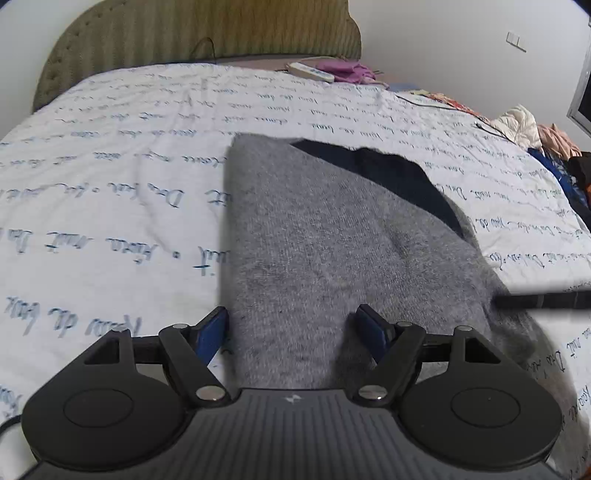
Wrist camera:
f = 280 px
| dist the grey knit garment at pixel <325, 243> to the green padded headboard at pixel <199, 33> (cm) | 107.9 |
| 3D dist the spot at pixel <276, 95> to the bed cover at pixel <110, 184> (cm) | 36.6 |
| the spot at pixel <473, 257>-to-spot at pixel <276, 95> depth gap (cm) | 28.8 |
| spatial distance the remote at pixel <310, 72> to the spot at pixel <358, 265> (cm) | 90.1 |
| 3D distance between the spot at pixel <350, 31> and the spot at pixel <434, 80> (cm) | 68.9 |
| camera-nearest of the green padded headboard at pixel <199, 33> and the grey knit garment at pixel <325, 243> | grey knit garment |
